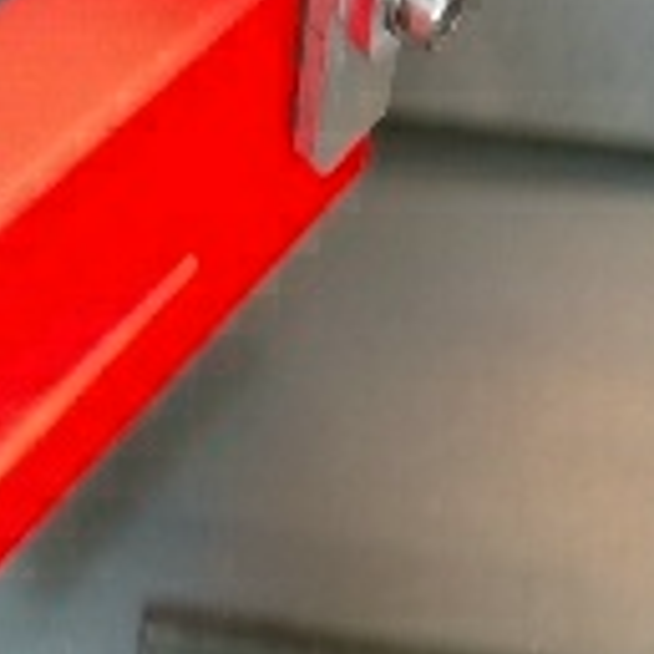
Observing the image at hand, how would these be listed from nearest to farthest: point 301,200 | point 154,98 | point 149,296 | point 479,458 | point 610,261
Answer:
point 154,98, point 149,296, point 301,200, point 479,458, point 610,261

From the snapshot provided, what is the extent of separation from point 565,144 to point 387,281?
6.4cm

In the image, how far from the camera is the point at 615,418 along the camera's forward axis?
0.204m

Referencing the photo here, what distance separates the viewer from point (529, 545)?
0.618 feet

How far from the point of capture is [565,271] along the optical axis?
0.726 ft

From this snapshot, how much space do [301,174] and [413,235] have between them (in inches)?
2.52

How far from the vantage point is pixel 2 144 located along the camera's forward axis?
0.352ft

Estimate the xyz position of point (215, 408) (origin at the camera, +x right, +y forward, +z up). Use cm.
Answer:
(-2.7, 19.4, -1.5)

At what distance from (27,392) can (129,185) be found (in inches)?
1.32

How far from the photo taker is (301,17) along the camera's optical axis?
0.446 feet

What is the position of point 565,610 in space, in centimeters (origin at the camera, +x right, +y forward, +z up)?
(5.0, 18.3, -4.5)

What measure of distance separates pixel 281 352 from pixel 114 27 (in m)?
0.095

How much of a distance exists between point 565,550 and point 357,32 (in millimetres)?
104

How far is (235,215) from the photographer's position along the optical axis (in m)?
0.153

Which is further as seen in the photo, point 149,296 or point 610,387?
point 610,387

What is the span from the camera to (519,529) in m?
0.190

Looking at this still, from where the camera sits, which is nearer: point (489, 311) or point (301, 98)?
point (301, 98)

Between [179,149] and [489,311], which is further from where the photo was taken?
[489,311]

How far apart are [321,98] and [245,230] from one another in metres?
0.027

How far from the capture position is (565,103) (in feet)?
0.744

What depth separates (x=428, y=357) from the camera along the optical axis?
20.6 centimetres

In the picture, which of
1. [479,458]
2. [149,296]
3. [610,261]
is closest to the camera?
[149,296]

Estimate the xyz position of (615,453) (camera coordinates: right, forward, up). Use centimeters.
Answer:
(6.7, 20.0, -2.2)
